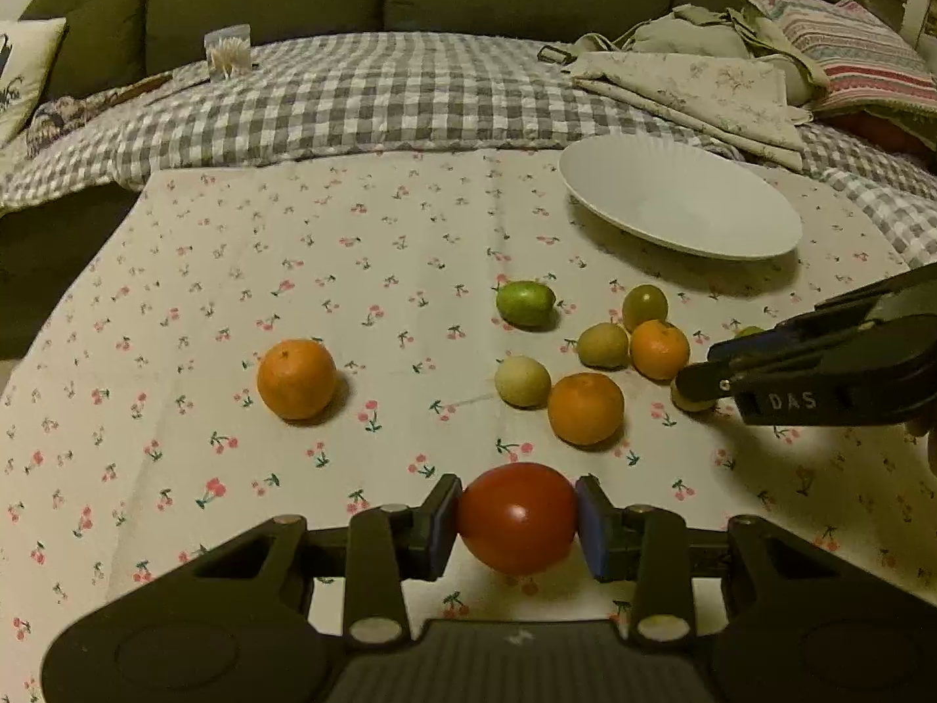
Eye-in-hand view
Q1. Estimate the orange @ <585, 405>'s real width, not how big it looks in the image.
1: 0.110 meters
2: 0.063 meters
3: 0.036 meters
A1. 3

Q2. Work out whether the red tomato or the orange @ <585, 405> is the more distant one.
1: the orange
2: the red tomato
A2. 1

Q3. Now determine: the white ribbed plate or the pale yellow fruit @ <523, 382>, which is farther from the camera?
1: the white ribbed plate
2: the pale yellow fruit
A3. 1

